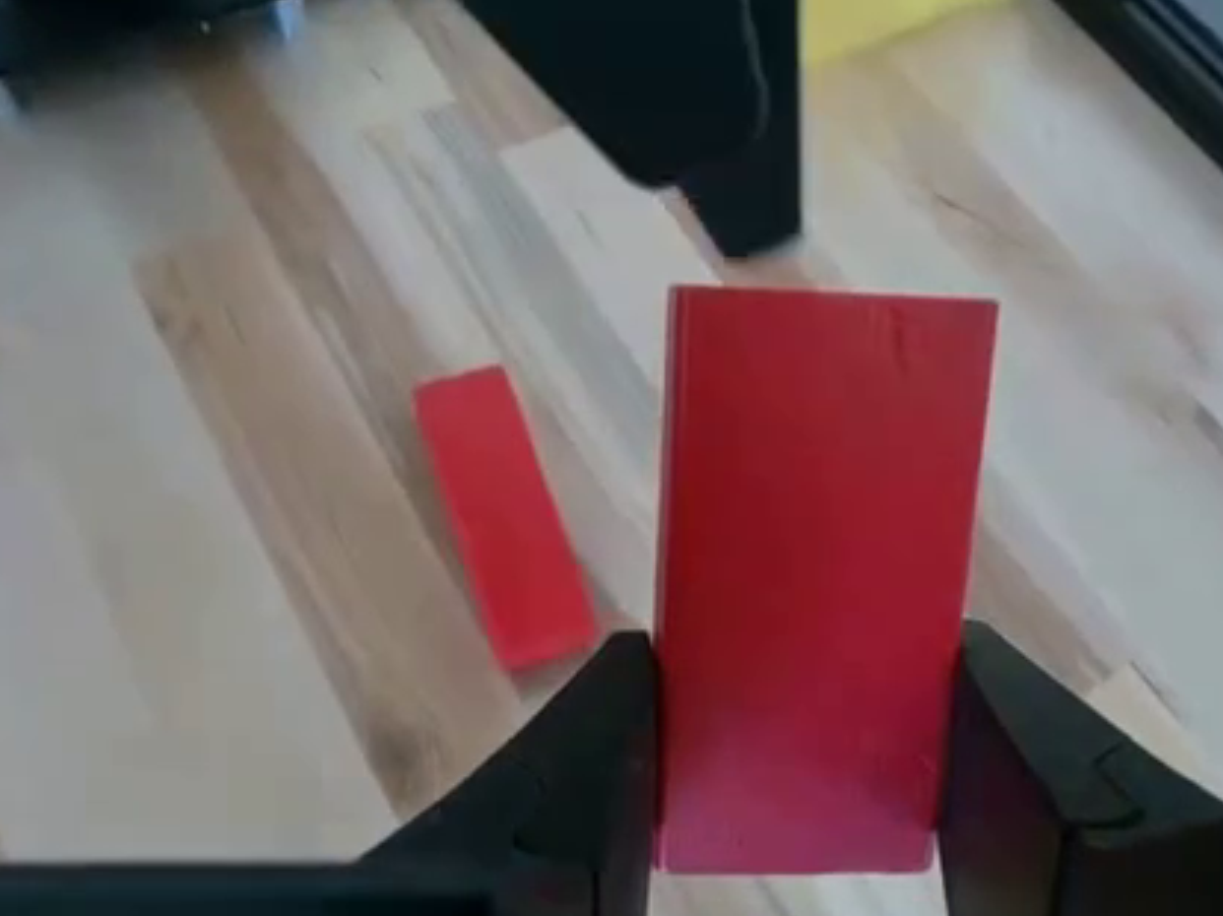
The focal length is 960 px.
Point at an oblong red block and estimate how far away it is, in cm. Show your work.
Location: (825, 536)
Endpoints: (807, 872), (833, 294)
Apparent span = √((833 - 807)² + (872 - 294)²) = 579 px
Physical span ≈ 5.8 cm
Depth = focal length × physical span / apparent span = 960 × 5.8 / 579 = 9.6 cm
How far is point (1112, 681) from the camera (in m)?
0.300
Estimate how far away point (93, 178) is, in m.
0.330
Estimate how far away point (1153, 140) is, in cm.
40.9
